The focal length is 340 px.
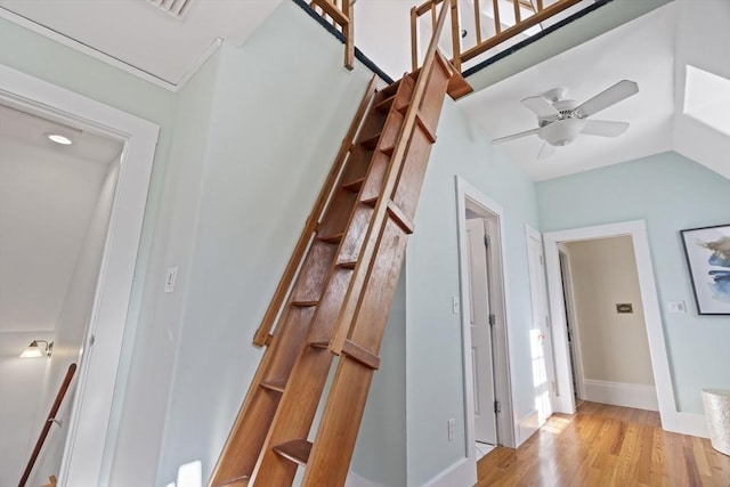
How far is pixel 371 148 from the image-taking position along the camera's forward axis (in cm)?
209

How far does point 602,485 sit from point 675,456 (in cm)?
100

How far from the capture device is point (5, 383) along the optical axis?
3.29 m

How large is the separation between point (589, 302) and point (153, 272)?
5417mm

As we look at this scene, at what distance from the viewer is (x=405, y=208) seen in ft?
5.59

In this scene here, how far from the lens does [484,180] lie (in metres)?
3.16

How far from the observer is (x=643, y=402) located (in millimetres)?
4234

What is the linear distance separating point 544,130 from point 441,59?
106 cm

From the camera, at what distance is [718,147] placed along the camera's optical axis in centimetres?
284

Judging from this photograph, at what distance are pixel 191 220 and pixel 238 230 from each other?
203mm

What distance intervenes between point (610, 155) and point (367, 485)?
405 cm

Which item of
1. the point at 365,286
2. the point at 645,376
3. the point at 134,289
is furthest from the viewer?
the point at 645,376

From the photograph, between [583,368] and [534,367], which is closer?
[534,367]

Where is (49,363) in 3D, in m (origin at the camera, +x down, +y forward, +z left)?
(1.18, 3.32, 3.11)

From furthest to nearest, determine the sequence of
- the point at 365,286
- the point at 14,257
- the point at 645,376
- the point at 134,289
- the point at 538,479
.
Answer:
1. the point at 645,376
2. the point at 14,257
3. the point at 538,479
4. the point at 134,289
5. the point at 365,286

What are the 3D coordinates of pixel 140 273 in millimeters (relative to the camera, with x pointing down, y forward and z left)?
(152, 1725, 1148)

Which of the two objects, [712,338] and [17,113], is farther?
[712,338]

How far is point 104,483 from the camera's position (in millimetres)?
1515

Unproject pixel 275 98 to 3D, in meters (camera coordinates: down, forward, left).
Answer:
(-0.78, 1.80, 0.48)

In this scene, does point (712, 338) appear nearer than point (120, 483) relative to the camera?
No

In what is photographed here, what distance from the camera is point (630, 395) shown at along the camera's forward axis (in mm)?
4348

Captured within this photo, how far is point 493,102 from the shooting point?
9.29 ft

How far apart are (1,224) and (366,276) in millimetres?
3212
